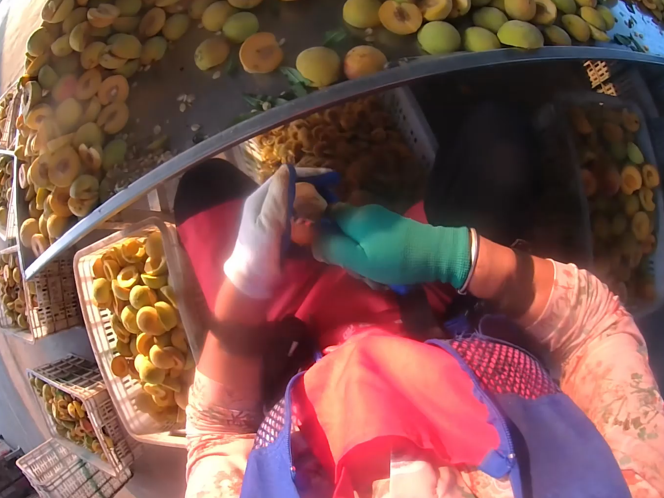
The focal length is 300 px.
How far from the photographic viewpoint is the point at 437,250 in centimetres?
24.6

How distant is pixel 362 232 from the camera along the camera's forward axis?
0.856ft

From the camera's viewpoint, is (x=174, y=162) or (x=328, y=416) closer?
(x=328, y=416)

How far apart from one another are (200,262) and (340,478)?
1.089ft

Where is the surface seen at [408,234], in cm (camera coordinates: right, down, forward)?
(6.6, -1.3, 25.6)

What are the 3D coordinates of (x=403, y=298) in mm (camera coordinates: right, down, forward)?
(76, 52, 309)

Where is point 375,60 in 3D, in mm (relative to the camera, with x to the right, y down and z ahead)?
(54, -236, 321)

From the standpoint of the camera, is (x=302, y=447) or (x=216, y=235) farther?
(x=216, y=235)

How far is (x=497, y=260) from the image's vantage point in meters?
0.237

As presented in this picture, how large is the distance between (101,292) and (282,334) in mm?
546

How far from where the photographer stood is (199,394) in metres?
0.286

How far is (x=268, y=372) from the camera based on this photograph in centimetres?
30.2

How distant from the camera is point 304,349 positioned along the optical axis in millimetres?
320

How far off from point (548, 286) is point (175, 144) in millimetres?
496

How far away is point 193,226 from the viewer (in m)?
0.374

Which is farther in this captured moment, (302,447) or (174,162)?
(174,162)

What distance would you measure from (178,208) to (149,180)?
7.3cm

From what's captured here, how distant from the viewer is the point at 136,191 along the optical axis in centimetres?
34.6

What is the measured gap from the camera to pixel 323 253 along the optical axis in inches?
11.12

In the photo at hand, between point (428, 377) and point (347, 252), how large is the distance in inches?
5.02

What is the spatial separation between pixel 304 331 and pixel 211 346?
0.106 meters
